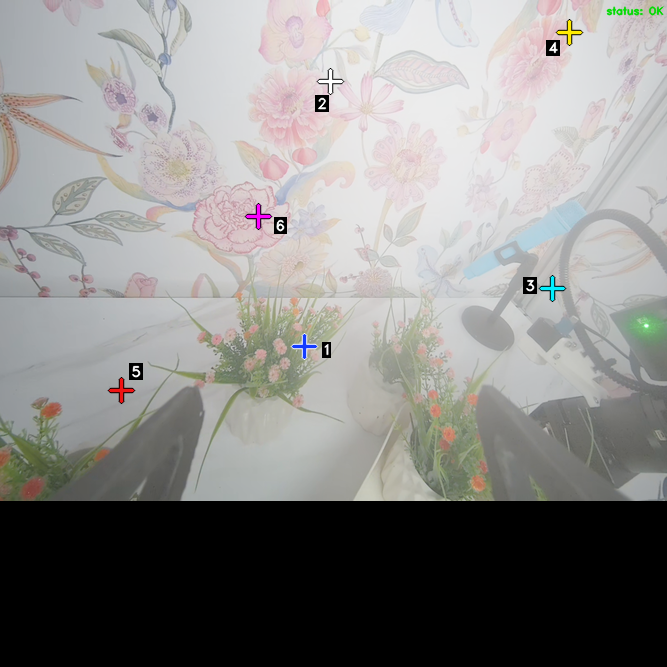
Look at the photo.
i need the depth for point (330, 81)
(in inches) That's 15.8 in.
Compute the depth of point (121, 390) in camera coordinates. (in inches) That's 14.9 in.
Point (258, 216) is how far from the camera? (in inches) Approximately 19.2 in.
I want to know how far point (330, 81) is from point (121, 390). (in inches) approx 19.1 in
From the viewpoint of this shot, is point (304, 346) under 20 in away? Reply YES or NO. YES
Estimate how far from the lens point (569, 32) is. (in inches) Roughly 17.2 in from the viewpoint.
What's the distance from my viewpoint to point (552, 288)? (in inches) The camera is 28.2 in from point (552, 288).
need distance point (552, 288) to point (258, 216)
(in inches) Somewhere around 29.5 in.
